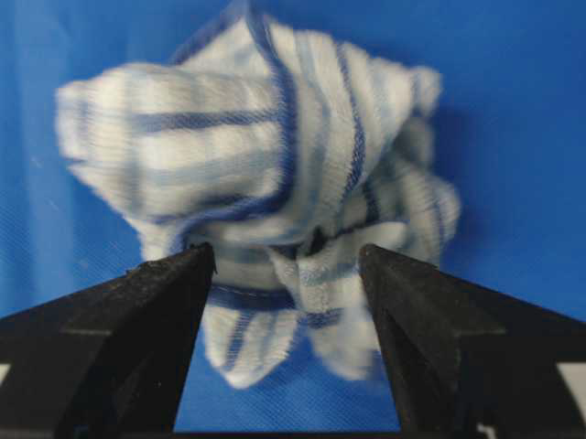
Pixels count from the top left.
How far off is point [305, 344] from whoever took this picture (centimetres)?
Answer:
Depth: 22.5 cm.
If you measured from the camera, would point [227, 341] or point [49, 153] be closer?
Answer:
It looks like point [227, 341] is nearer.
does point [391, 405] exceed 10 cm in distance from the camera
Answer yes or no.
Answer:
Yes
